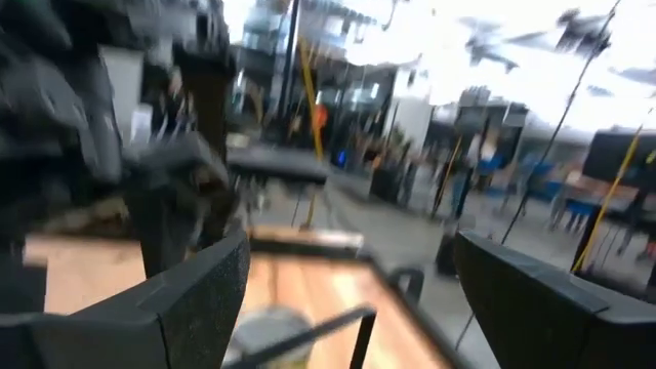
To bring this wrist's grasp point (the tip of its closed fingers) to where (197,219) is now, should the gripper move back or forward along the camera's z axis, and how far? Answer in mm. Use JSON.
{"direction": "forward", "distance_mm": 116}

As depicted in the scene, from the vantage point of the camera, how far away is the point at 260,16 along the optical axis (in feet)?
13.288

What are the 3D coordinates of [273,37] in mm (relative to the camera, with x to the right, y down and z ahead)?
(-645, -1834, 4090)

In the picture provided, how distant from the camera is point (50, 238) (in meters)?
0.611

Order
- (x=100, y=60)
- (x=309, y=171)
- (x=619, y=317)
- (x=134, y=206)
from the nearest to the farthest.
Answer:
1. (x=619, y=317)
2. (x=134, y=206)
3. (x=100, y=60)
4. (x=309, y=171)

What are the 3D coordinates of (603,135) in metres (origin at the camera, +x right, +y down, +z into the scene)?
(1.914, -0.348, 2.273)

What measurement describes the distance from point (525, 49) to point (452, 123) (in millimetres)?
1224

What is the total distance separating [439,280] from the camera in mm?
2630

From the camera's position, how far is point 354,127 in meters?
4.756

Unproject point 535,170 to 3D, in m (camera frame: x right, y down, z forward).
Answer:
(2.770, -0.207, 4.360)

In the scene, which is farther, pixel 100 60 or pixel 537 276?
pixel 100 60

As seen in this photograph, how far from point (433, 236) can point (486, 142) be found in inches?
61.24

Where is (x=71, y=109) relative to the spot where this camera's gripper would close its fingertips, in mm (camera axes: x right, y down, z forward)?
(-148, -60, 69)

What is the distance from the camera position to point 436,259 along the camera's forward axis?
9.396 ft

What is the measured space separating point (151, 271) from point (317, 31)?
15.556ft

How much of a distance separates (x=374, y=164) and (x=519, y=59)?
7.381 ft

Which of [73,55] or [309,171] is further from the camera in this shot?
[309,171]

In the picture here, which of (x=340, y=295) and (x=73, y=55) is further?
(x=340, y=295)

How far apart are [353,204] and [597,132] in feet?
8.381

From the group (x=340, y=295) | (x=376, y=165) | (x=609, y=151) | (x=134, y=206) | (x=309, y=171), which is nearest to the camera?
(x=134, y=206)

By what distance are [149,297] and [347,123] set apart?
4.799 metres

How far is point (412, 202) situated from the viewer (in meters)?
4.610

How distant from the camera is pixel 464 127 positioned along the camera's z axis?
4323 mm

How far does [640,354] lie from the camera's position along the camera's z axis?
5.3 cm

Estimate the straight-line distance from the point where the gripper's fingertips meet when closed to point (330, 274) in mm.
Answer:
618

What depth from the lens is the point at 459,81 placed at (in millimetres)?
4400

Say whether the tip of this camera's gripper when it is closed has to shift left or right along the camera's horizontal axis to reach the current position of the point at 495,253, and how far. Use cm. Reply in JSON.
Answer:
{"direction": "right", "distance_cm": 3.5}
